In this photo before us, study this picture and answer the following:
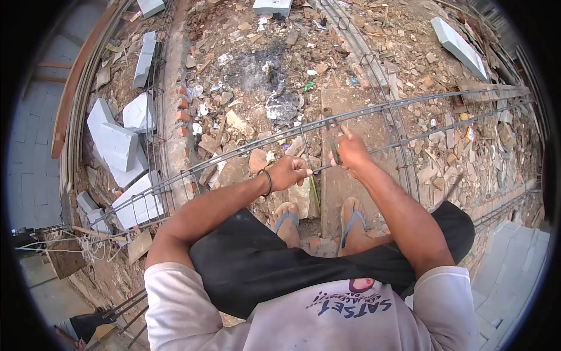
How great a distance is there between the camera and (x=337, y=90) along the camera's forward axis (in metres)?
0.687

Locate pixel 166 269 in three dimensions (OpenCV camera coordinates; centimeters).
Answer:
(-16.1, 12.2, 18.5)

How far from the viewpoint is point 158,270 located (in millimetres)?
182

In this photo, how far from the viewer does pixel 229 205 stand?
1.102 feet

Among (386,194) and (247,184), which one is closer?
(386,194)

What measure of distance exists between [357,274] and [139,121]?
1057 mm

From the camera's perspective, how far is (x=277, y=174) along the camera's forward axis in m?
0.405

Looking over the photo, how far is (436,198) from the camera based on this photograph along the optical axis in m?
0.681

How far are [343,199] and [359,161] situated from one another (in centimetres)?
38.4

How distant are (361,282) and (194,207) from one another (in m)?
0.335

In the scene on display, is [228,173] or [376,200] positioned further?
[228,173]

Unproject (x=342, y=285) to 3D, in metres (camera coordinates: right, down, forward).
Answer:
(0.106, 0.186, 0.268)

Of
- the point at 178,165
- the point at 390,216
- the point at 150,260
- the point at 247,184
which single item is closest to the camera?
the point at 150,260

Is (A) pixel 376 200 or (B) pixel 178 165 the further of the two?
(B) pixel 178 165

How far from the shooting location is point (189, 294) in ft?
0.563

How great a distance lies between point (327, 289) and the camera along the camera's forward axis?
25.8 centimetres

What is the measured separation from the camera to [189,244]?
0.256 metres

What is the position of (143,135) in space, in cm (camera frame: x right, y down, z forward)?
(-79.4, -25.2, 76.4)

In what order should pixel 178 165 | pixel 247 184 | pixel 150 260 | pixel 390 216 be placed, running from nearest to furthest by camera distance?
pixel 150 260, pixel 390 216, pixel 247 184, pixel 178 165

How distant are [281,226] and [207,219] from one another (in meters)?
0.395

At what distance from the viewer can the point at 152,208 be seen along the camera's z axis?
28.39 inches

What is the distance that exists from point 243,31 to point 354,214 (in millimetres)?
1074

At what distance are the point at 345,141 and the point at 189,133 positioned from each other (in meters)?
0.694
